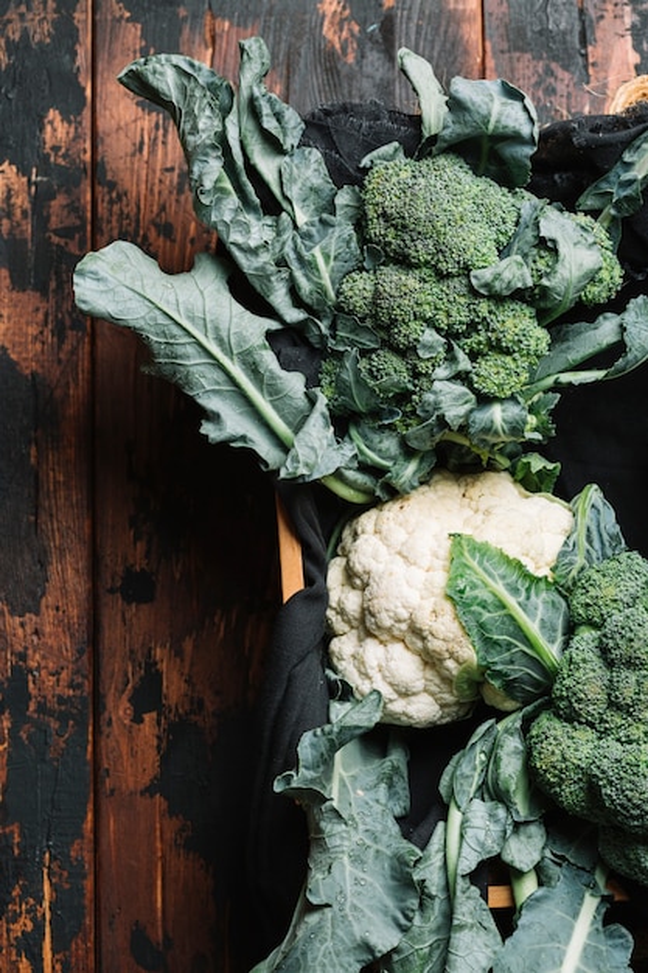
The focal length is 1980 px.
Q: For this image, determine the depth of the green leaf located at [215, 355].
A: about 1159 millimetres
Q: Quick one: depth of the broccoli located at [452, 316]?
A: about 1163 millimetres
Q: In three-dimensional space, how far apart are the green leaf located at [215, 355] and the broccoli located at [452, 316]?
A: about 141 millimetres
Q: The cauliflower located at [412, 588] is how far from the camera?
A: about 1176 millimetres
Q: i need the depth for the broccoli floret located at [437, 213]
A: about 1159 millimetres
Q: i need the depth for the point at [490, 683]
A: about 1172 millimetres
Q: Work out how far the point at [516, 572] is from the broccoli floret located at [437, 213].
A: about 215 millimetres
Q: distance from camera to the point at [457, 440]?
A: about 1186 millimetres
